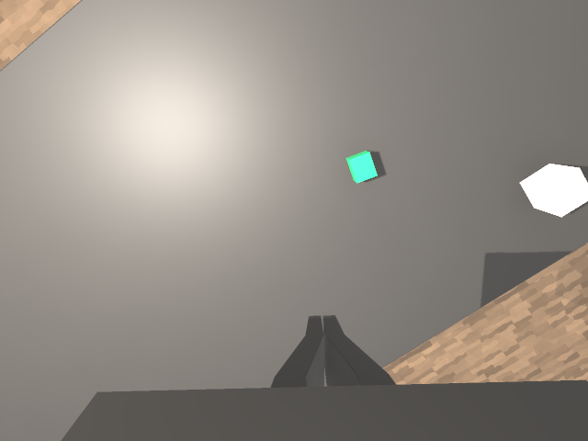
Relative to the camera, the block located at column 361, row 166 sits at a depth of 39.0 centimetres.
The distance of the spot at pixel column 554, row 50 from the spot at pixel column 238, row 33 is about 31.1 centimetres.
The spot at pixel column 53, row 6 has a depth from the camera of 120.6 centimetres.
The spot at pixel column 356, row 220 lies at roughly 42.6 centimetres from the camera.
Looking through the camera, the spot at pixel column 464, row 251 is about 43.4 centimetres away.
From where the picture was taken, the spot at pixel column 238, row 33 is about 38.3 centimetres away.
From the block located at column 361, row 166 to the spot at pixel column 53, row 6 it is 129.6 centimetres.
